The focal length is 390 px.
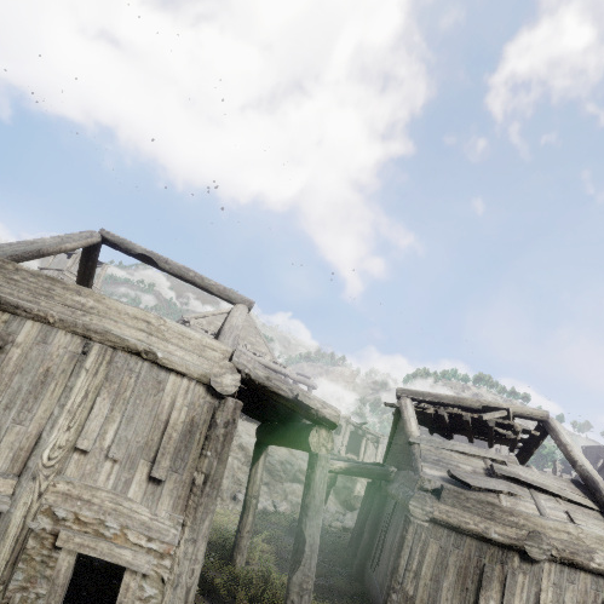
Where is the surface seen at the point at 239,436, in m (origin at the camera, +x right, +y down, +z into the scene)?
(-3.96, 8.55, 23.96)

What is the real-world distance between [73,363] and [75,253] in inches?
1123

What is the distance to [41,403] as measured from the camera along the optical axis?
5968 mm

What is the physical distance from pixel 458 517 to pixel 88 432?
769cm

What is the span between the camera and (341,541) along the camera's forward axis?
54.8ft

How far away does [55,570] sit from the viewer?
528cm

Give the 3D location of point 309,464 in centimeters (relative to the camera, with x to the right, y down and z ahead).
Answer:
(14, 309, 712)

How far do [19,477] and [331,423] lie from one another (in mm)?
5035

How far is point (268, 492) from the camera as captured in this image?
23.3 metres

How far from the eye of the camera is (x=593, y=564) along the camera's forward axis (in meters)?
7.69

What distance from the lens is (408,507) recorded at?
336 inches

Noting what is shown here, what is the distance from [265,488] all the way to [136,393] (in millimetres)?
19634

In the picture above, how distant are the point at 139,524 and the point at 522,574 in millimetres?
7863

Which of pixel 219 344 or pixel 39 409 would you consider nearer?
pixel 39 409

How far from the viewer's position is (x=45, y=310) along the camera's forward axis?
636 centimetres

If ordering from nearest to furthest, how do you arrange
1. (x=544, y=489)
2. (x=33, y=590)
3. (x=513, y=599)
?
(x=33, y=590) → (x=513, y=599) → (x=544, y=489)

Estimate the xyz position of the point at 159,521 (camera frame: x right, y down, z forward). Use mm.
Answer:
(-2231, 3442, 5879)

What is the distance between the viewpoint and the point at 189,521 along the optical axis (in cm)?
598

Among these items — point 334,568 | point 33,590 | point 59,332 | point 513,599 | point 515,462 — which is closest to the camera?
point 33,590

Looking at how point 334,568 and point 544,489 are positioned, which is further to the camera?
point 334,568

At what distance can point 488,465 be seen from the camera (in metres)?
10.0

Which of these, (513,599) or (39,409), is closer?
(39,409)

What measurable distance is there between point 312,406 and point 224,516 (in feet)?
39.4
